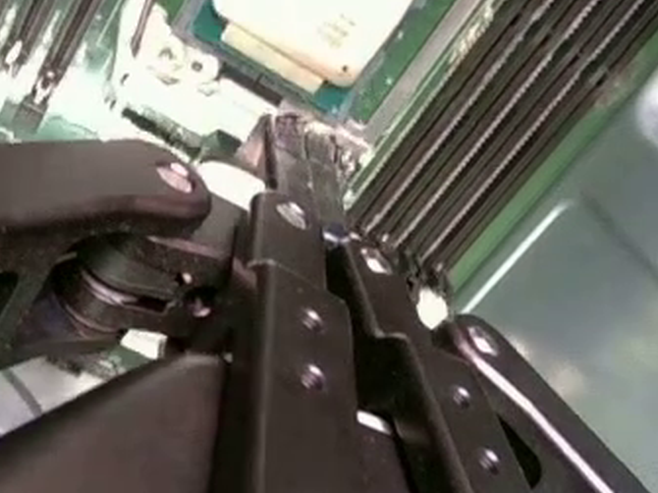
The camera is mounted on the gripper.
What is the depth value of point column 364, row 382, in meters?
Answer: Estimated at 0.116m.
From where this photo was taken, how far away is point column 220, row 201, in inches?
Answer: 5.4in or so.
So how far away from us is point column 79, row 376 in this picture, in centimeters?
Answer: It's roughly 24.9cm from the lens.
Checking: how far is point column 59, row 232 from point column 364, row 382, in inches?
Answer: I get 1.9in.
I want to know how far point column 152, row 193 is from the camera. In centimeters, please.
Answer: That's 10.8cm.
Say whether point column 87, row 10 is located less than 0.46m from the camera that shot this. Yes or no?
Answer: yes
